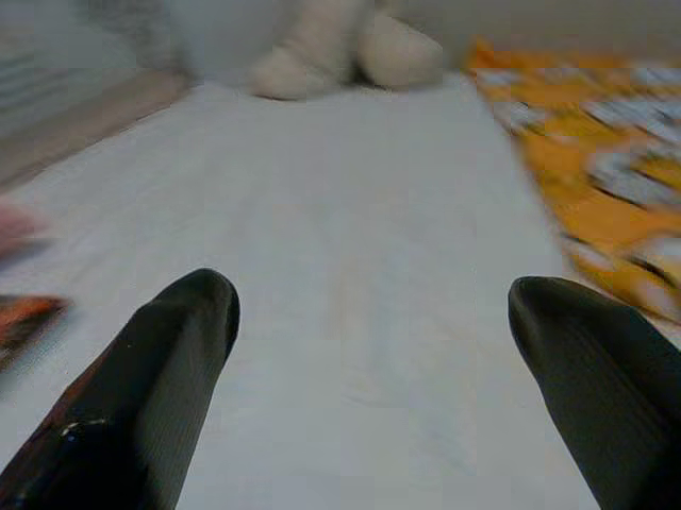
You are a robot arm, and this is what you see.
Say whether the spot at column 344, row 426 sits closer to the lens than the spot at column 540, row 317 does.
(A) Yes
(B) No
(B)
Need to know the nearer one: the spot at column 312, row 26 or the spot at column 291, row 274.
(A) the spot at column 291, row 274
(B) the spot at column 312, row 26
(A)
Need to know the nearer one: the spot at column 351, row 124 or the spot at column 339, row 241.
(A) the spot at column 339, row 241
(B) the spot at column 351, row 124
(A)
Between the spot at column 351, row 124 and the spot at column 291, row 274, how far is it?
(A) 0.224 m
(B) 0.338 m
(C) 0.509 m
(C)
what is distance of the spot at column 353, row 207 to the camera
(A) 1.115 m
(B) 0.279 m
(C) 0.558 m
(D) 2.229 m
(C)
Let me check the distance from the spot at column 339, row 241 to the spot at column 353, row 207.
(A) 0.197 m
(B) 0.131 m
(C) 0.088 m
(C)
